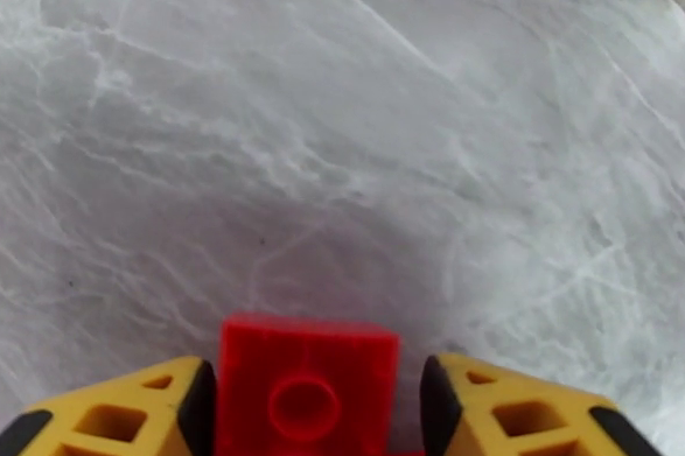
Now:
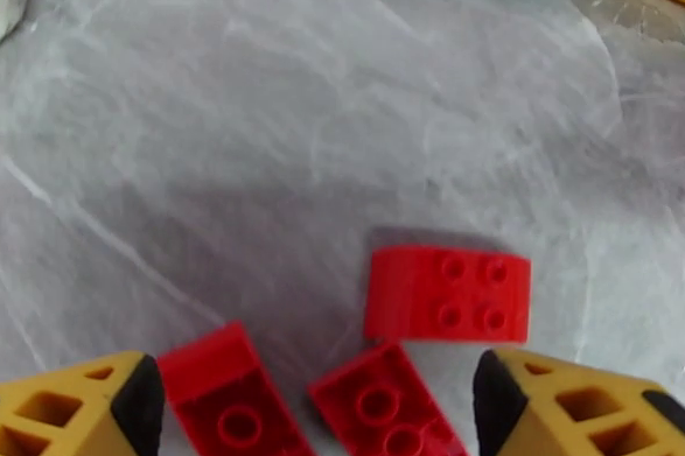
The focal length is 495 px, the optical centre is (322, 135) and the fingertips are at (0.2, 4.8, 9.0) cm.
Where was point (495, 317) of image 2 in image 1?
out of view
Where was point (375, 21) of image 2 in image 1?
[354, 43]
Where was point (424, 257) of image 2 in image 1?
out of view
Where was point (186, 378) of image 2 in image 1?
out of view
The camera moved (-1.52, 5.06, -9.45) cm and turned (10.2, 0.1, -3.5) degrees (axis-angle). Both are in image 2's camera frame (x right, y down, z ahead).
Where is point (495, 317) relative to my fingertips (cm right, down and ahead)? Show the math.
Match in image 1: out of view, so can't triangulate
Estimated depth ≈ 15.0 cm
Right of the camera ≈ 5.8 cm
Down from the camera ≈ 6.1 cm
From the fingertips = (right, down, depth) − fingertips = (5.8, 6.1, 15.0) − (0.2, 4.8, 9.0) = (5.6, 1.3, 6.0) cm
Is that point where the fingertips would close? no
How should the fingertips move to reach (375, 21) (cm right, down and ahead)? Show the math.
Match in image 1: (354, 43)
Lens distortion: small
Without the rotation = (354, 43) rotated by (-10.2, -0.1, 3.5) degrees = (355, 134)
Parallax in y = 134 − 21 = 113 px
Pixels from centre = 134 − 135 = -1 px
Depth = (focal length × move down − pixels from centre × move ahead) / parallax = (495 × 5.06 − (-1) × (-9.45)) / 113 = (2504.7 − 9.45) / 113 = 2495.25 / 113 = 22.1 cm
Right of the camera = (x − centre x) × depth / focal length = (375 − 322) × 22.1 / 495 = 2.4 cm
Down from the camera = (y − centre y) × depth / focal length = (21 − 135) × 22.1 / 495 = -5.1 cm
From the fingertips = (right, down, depth) − fingertips = (2.4, -5.1, 22.1) − (0.2, 4.8, 9.0) = (2.2, -9.9, 13.1) cm
Is that point where the fingertips would close? no
